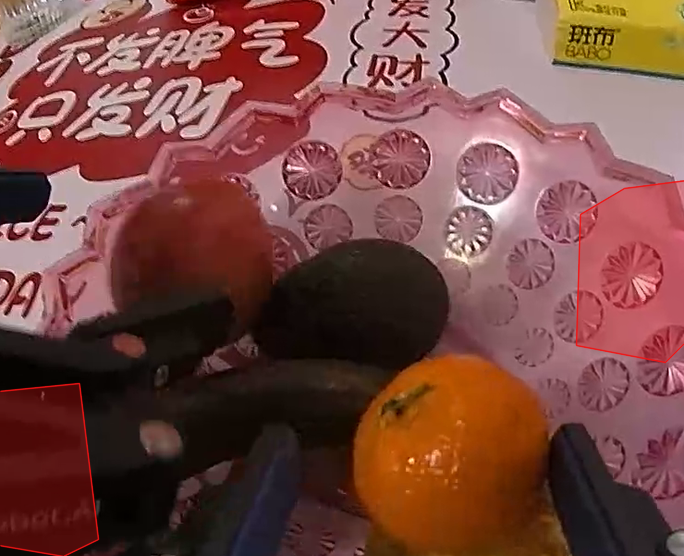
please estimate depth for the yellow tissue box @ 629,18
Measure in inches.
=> approx. 13.6 in
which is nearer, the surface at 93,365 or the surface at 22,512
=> the surface at 22,512
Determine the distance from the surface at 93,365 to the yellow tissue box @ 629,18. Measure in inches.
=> approx. 16.1 in
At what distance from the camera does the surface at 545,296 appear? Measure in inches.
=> approx. 9.4 in
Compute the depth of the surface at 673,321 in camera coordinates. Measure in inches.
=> approx. 7.5 in
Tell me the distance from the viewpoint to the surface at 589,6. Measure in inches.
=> approx. 13.9 in
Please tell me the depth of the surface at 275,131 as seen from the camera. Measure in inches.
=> approx. 10.4 in
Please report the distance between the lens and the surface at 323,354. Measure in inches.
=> approx. 8.4 in
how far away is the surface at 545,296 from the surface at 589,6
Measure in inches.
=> approx. 10.0 in
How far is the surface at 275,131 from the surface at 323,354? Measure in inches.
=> approx. 4.5 in
